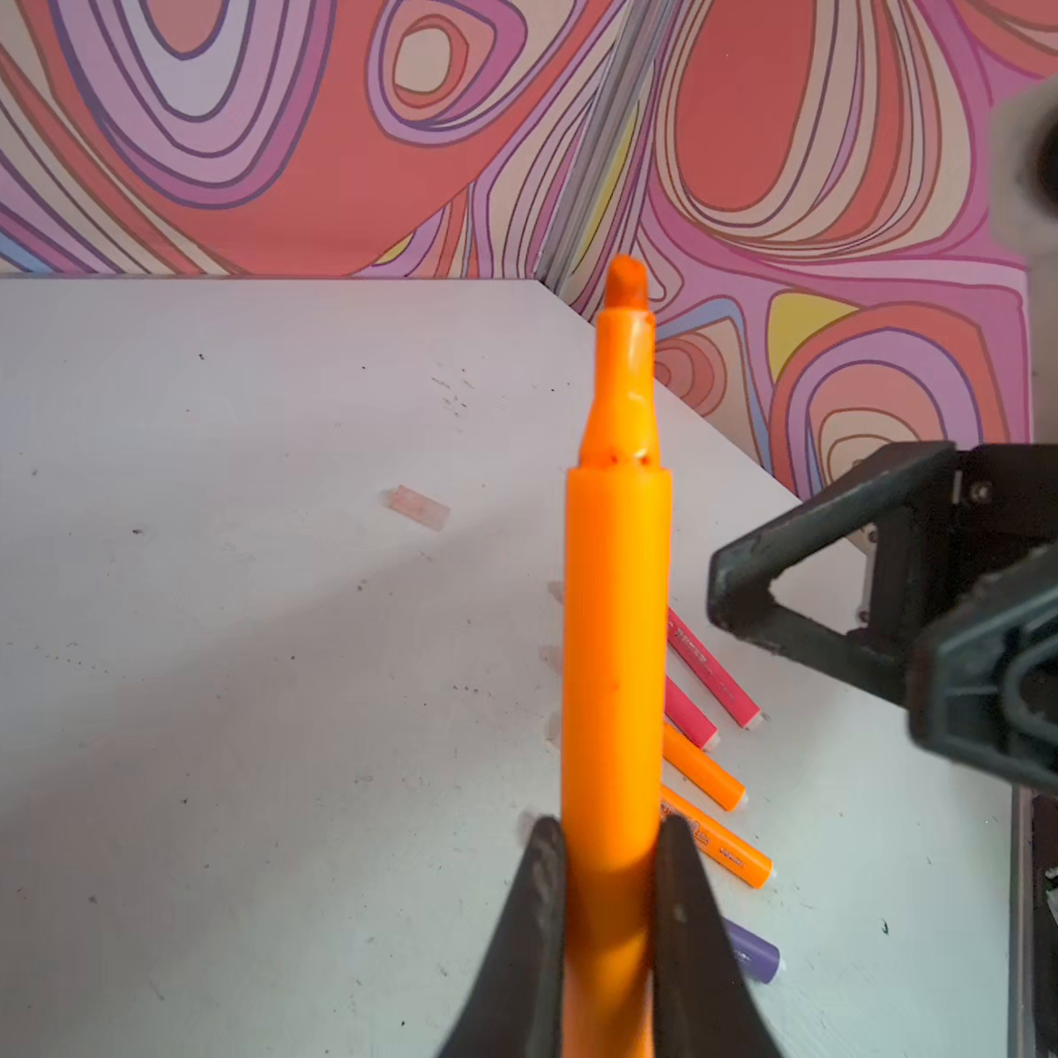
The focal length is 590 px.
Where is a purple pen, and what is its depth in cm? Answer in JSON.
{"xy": [763, 945], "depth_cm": 27.9}
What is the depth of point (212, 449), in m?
0.354
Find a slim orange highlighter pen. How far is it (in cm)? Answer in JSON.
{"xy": [615, 487], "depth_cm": 7.6}
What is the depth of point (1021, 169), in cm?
13.0
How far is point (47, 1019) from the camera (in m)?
0.177
